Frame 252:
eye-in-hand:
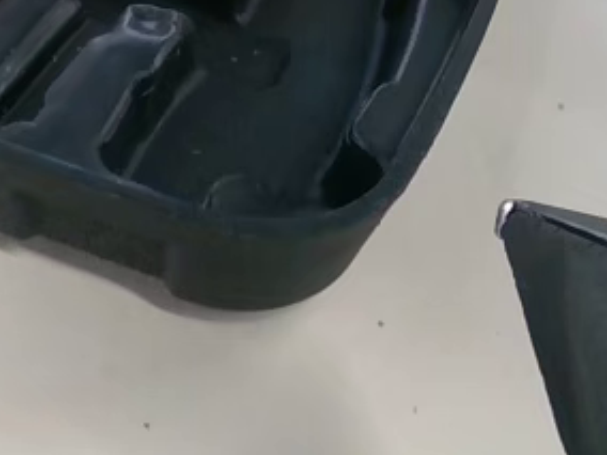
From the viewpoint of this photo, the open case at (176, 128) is 17.2 cm away.
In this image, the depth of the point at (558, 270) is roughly 9.6 cm.
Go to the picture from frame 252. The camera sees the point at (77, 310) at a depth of 14.8 cm.
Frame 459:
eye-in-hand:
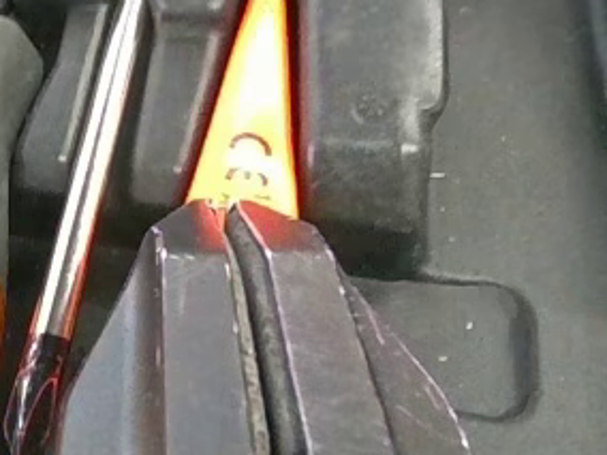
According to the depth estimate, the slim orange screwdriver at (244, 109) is 11.2 cm from the camera.
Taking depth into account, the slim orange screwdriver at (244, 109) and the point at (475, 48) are 4.7 cm apart.
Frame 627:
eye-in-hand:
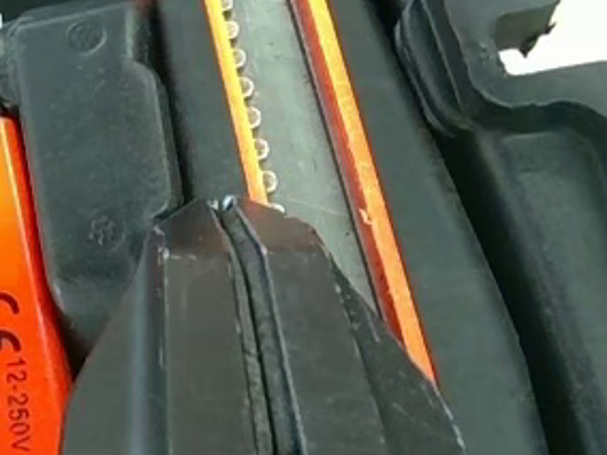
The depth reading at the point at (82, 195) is 10.4 cm.
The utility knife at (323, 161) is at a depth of 10.7 cm.
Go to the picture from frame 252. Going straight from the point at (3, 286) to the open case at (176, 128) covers 4.9 cm.
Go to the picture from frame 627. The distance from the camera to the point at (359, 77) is 10.8 cm.
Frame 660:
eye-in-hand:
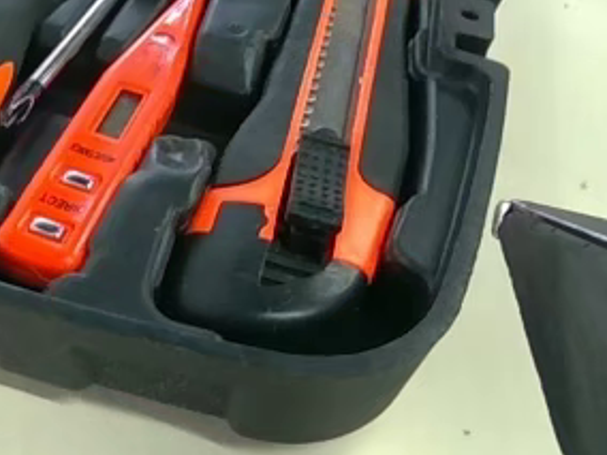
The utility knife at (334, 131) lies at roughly 18.2 cm from the camera.
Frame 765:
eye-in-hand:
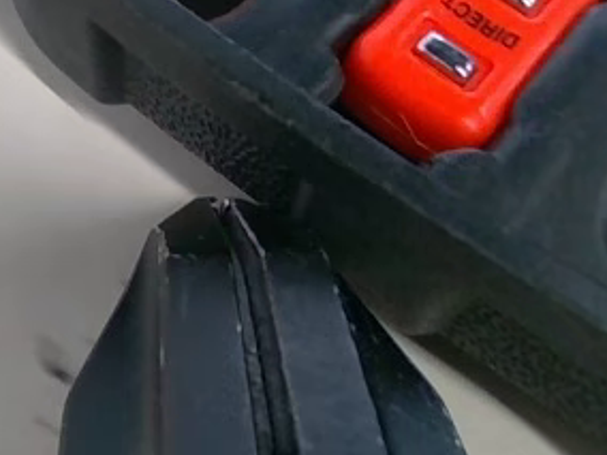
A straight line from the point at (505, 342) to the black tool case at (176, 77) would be 4.1 cm long.
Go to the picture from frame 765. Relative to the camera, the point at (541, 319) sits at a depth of 7.5 cm.
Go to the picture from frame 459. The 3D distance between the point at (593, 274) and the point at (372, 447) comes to 7.1 cm.
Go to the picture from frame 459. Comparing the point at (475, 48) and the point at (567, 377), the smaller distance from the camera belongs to the point at (567, 377).
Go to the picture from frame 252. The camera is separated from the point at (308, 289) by 15.0 cm.
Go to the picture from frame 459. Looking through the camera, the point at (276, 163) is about 11.2 cm away.
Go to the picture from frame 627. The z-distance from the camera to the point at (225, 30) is 11.3 cm.
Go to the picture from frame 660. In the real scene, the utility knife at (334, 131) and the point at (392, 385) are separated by 6.0 cm, point to point.
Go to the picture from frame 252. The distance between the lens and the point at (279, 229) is 13.2 cm.
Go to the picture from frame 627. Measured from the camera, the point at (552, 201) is 10.3 cm away.
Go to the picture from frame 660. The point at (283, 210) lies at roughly 16.8 cm from the camera.
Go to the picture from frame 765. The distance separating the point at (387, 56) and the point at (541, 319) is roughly 3.2 cm.
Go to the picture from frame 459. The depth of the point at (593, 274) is 12.7 cm.
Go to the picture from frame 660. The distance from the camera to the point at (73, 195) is 15.6 cm.
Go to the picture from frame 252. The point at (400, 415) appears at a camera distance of 14.9 cm.
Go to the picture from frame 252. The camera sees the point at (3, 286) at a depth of 14.7 cm.
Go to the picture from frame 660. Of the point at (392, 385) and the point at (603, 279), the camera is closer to the point at (603, 279).
